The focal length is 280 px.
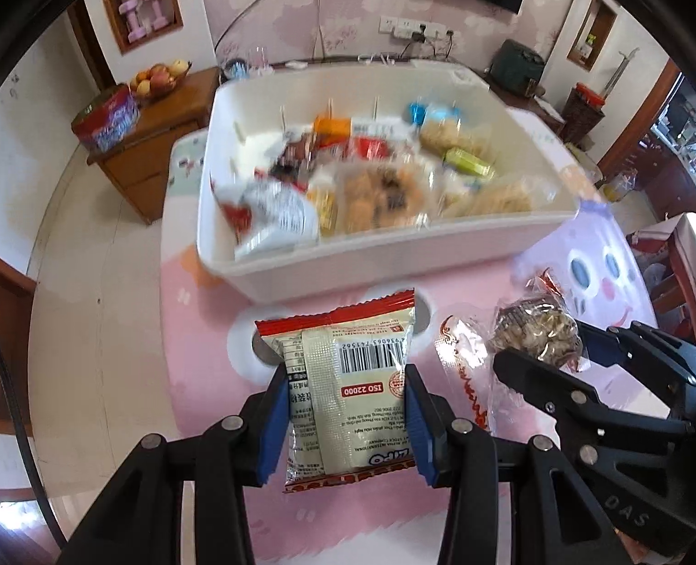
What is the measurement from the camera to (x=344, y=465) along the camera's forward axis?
94 mm

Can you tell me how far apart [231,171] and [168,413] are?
877 millimetres

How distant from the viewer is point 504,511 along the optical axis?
160 mm

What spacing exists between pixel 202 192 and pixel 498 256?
26.2cm

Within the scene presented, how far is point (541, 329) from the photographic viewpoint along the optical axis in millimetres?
120

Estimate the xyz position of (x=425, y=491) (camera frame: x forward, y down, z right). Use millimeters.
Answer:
(172, 165, 63)

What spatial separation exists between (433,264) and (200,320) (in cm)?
20.4

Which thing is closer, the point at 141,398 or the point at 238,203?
the point at 238,203

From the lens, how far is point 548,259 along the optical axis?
26.2 centimetres

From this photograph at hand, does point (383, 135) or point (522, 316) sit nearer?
point (522, 316)

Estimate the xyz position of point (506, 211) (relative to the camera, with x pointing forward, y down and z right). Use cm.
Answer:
(18.3, -5.5, 11.9)

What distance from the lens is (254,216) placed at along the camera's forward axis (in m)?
0.19

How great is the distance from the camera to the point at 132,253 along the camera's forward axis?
37.83 inches

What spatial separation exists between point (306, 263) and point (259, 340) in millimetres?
89

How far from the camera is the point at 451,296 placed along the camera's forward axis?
237mm

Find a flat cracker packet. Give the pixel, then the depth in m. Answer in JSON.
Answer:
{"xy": [345, 384], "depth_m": 0.103}

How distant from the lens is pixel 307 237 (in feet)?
0.64

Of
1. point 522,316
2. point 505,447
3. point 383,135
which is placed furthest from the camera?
point 383,135
